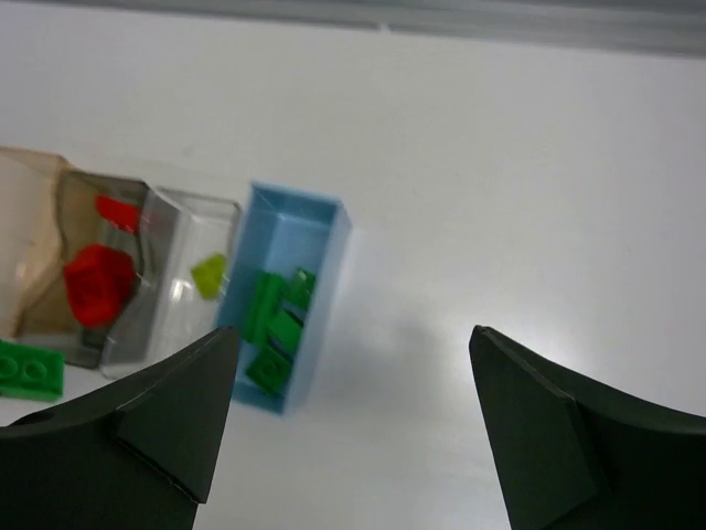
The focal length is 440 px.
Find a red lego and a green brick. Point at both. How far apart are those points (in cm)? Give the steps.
Red lego: pixel (99, 278), depth ≈ 36.4 cm
Green brick: pixel (30, 370), depth ≈ 26.3 cm
Offset across the image ≈ 5.7 cm
Depth offset = 36.4 - 26.3 = 10.1 cm
Total distance = sqrt(offset across the image^2 + depth offset^2) = sqrt(5.7^2 + 10.1^2) = 11.6 cm
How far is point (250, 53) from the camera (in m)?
0.443
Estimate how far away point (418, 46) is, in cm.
42.4
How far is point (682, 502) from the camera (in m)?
0.056
